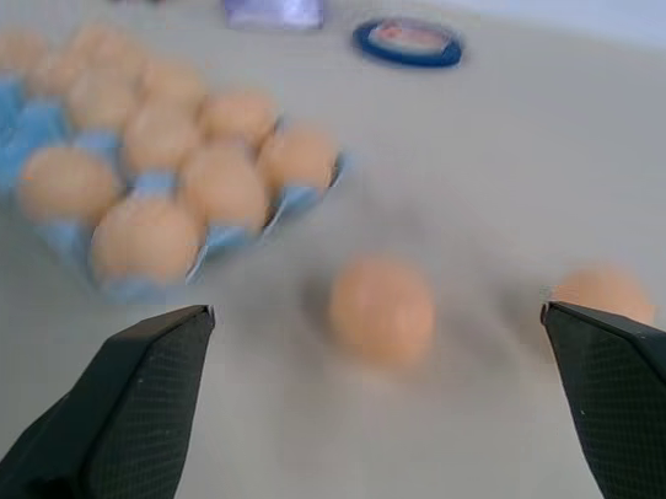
check: width of the egg at 382,312 < 90 millimeters? Write 1 for yes and 0 for no.
1
